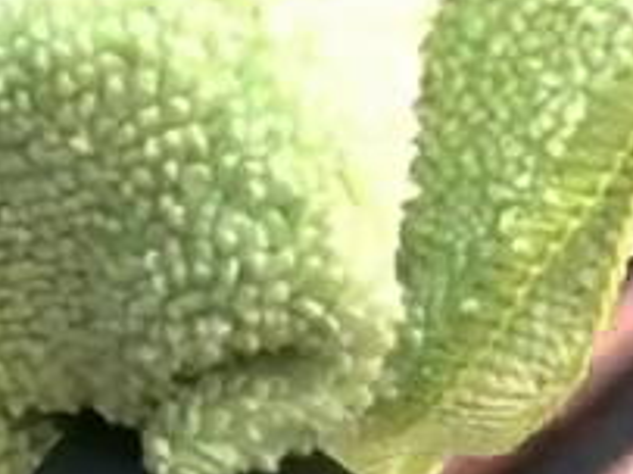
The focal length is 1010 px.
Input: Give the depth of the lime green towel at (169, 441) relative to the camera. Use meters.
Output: 0.09 meters
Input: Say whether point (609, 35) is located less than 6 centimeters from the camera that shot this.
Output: No
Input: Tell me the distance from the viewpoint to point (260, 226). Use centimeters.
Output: 9 centimeters
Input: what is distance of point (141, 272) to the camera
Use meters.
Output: 0.09 meters
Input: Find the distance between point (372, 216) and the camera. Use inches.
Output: 4 inches
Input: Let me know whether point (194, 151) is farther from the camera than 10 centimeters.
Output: No
